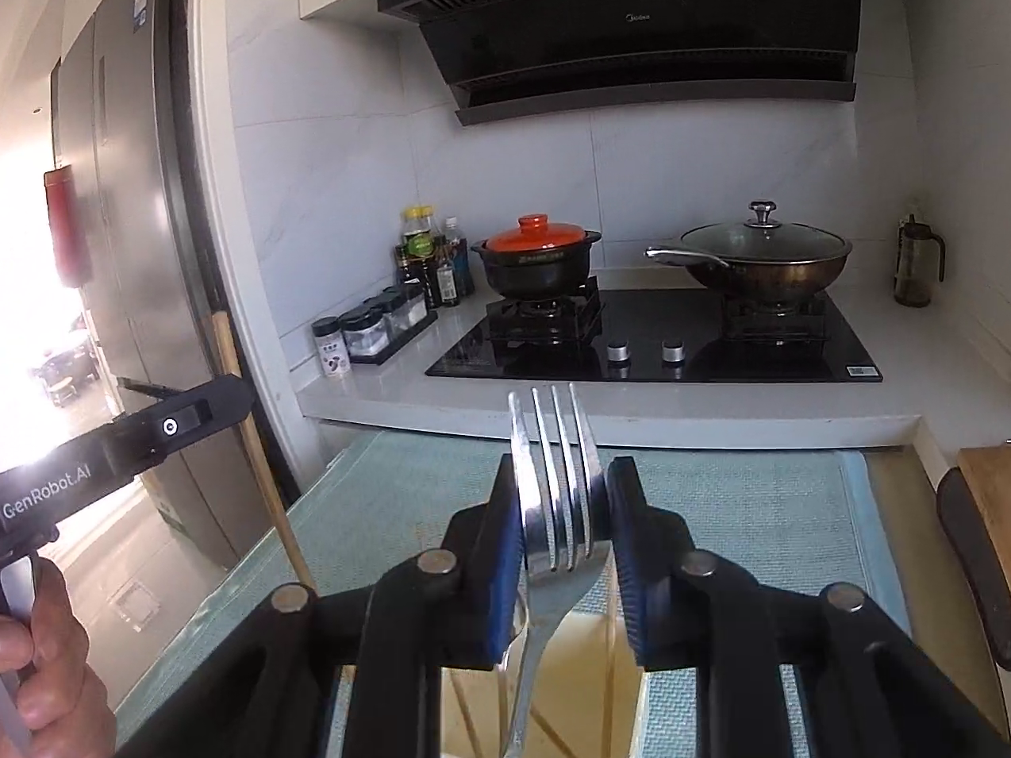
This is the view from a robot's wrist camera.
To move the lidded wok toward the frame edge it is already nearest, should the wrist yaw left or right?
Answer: left
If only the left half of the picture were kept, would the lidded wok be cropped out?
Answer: yes
